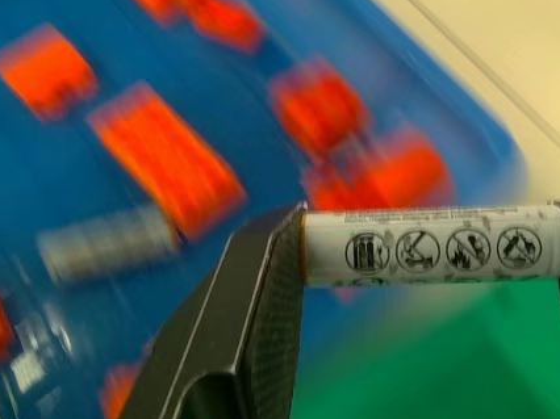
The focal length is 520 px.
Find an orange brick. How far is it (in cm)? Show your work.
Pixel: (188, 180)
Edges: (140, 183), (195, 133)
Apparent size = sqrt((195 - 140)^2 + (183 - 133)^2) = 74 px
Physical size ≈ 3.4 cm
Distance = focal length * physical size / apparent size = 520 * 3.4 / 74 = 23.9 cm
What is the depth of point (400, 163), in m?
0.24
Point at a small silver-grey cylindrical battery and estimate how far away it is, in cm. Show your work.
Pixel: (103, 246)
Edges: (45, 262), (173, 226)
Apparent size = sqrt((173 - 45)^2 + (262 - 226)^2) = 133 px
Physical size ≈ 5.1 cm
Distance = focal length * physical size / apparent size = 520 * 5.1 / 133 = 19.9 cm
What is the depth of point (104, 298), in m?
0.20
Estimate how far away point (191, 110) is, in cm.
24.6
